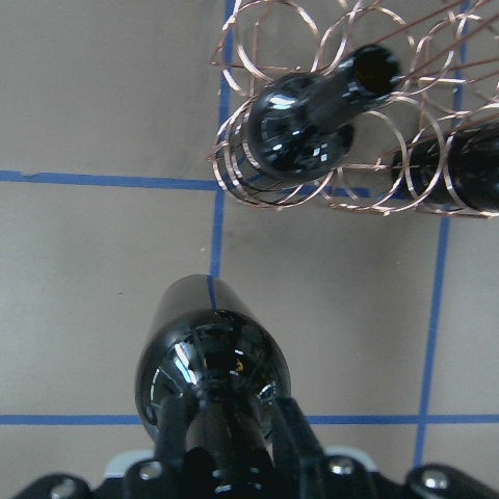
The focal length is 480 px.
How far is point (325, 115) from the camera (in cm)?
25.5
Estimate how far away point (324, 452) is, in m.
0.120
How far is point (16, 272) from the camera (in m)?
0.459
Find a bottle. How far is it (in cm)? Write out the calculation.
Position in the image: (298, 130)
Opposite edges: (280, 79), (352, 133)
Apparent size = √((352 − 280)² + (133 − 79)²) = 90 px
True size ≈ 5.7 cm
Depth = focal length × true size / apparent size = 480 × 5.7 / 90 = 30.4 cm
